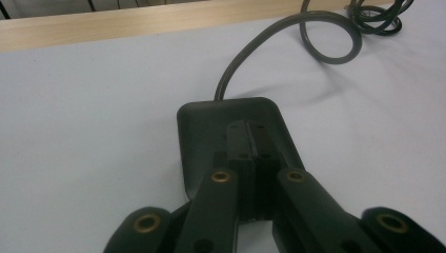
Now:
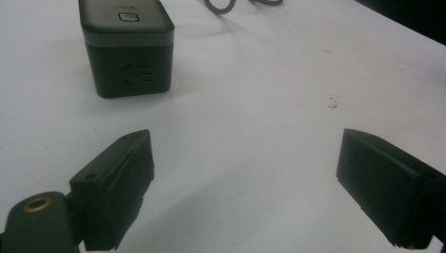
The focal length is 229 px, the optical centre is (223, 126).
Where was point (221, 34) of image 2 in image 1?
[327, 96]
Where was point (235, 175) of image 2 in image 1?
out of view
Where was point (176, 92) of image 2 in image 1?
hidden
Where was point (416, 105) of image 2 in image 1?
out of view
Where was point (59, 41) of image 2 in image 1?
[147, 123]
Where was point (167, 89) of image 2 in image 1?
hidden
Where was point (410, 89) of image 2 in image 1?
out of view
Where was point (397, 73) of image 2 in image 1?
out of view
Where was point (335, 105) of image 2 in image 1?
out of view
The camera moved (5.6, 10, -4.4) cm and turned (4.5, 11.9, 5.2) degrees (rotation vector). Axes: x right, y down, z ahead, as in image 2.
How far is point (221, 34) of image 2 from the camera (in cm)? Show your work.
In image 1: (327, 96)
Lens distortion: small
Corrected for the turn = (327, 96) rotated by (-4.5, -11.9, -5.2) degrees = (271, 109)
Parallax in y = 109 - 34 = 75 px
Pixels from centre = 109 - 126 = -17 px
Depth = (focal length * move down - pixels from centre * move ahead) / parallax = (229 * 10 - (-17) * (-4.4)) / 75 = (2290 - 74.8) / 75 = 2215.2 / 75 = 29.5 cm
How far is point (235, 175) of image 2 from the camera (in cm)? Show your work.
In image 1: out of view, so can't triangulate
Depth by eye ≈ 16.3 cm
